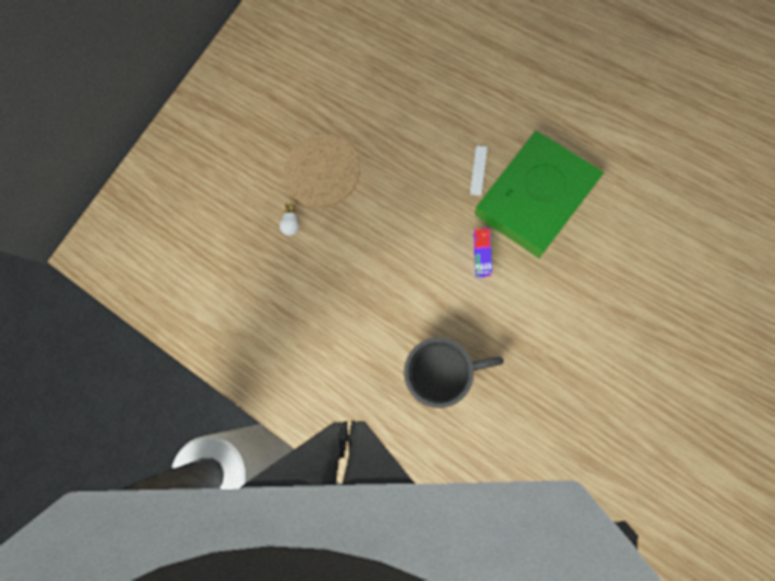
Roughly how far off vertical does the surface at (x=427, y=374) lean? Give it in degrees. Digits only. 90
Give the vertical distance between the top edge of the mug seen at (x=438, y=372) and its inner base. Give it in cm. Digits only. 5.1
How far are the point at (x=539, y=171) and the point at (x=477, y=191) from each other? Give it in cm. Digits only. 7.5
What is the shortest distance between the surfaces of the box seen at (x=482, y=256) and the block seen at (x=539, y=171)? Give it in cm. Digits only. 0.9
